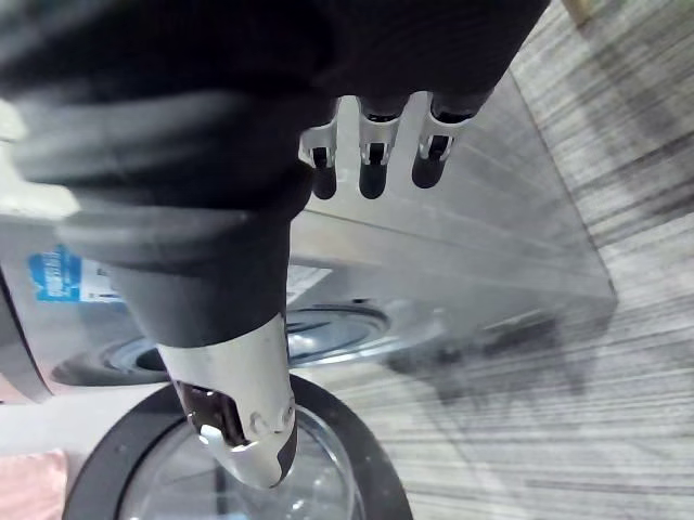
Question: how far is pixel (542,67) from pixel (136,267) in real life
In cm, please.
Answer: 79.0

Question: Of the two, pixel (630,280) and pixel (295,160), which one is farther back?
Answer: pixel (630,280)

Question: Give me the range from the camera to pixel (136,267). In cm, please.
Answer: 6.1

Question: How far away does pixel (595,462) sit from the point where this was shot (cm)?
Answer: 50.3

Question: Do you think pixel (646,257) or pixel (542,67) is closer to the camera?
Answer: pixel (646,257)

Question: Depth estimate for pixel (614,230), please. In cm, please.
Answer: 51.0

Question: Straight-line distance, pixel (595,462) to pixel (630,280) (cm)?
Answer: 28.5

